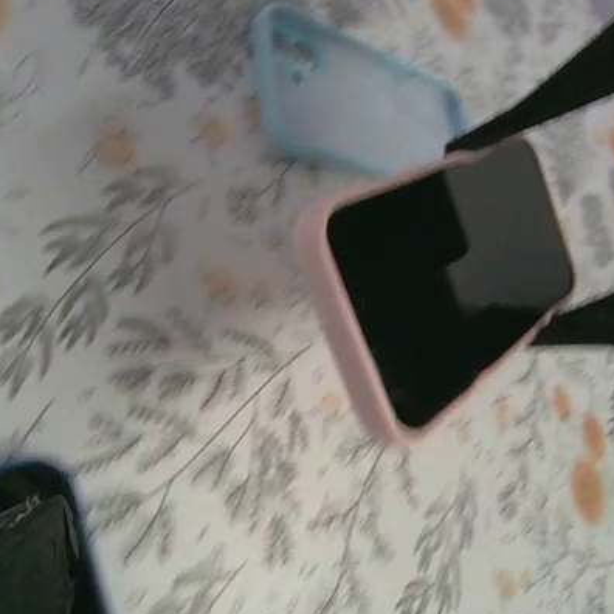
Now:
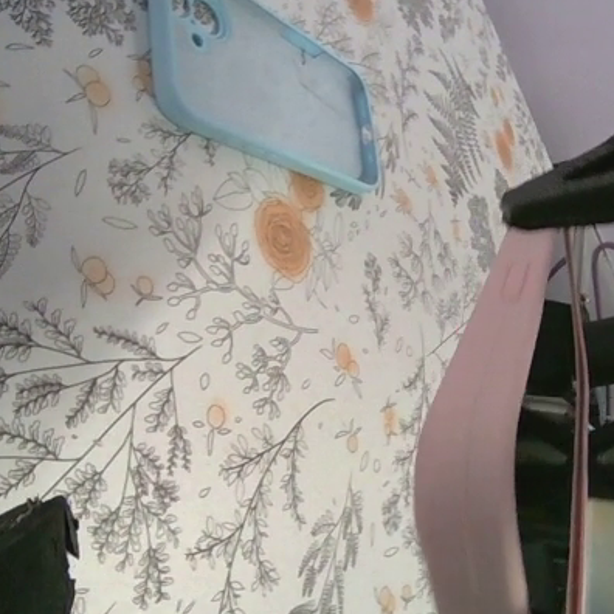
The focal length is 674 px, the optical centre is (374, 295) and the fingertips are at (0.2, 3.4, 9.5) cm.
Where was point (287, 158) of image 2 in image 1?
[384, 173]
